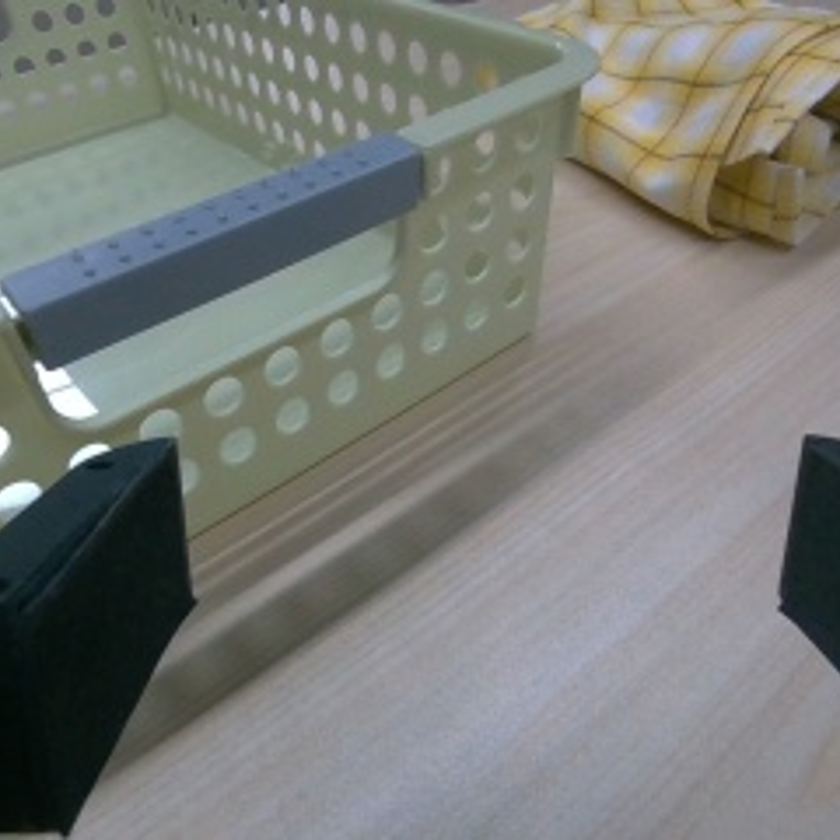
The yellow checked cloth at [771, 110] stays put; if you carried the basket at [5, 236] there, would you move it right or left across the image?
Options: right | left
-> right
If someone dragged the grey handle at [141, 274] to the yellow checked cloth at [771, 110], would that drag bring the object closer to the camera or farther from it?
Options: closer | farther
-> farther
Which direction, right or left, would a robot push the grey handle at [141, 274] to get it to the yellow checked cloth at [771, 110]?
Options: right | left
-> right
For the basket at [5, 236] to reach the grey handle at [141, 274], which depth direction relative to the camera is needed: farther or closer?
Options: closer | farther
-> closer
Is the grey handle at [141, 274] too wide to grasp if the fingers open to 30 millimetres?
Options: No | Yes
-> No
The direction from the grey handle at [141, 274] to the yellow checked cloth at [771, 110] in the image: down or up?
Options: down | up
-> up
